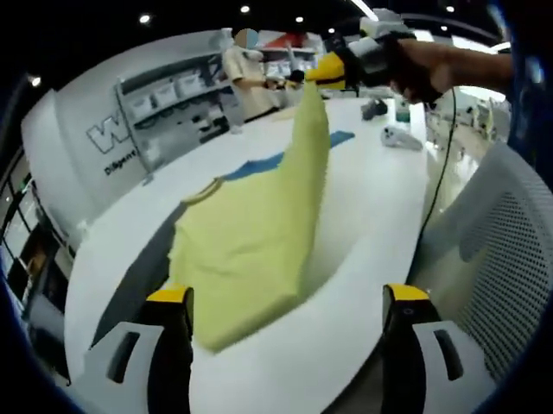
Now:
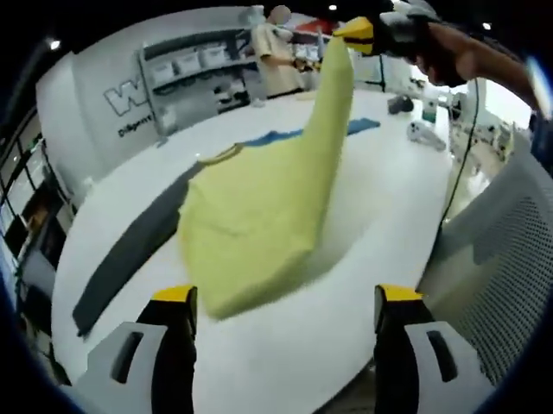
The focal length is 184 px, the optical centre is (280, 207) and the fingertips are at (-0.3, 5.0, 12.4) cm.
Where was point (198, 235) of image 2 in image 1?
[190, 277]
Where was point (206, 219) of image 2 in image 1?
[196, 260]
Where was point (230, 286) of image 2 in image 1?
[224, 322]
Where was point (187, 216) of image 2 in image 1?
[178, 260]
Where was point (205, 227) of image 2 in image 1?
[195, 268]
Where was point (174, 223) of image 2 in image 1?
[166, 269]
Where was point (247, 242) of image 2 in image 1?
[235, 279]
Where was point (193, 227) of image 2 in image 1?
[185, 269]
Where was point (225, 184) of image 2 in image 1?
[209, 223]
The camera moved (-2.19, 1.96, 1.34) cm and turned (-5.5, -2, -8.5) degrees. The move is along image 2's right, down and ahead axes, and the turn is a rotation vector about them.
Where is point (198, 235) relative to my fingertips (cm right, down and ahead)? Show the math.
Match in image 1: (190, 277)
Lens distortion: too large to triangulate
Depth: about 22.6 cm
Right of the camera: about -10.9 cm
Down from the camera: about 3.7 cm
Offset = (right, down, depth) - fingertips = (-10.9, 3.7, 22.6) - (-0.3, 5.0, 12.4) = (-10.6, -1.3, 10.2) cm
Between the fingers? no
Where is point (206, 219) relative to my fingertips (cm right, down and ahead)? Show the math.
Match in image 1: (196, 260)
Lens distortion: too large to triangulate
Depth: about 24.6 cm
Right of the camera: about -10.4 cm
Down from the camera: about 1.8 cm
Offset = (right, down, depth) - fingertips = (-10.4, 1.8, 24.6) - (-0.3, 5.0, 12.4) = (-10.1, -3.2, 12.2) cm
Between the fingers? no
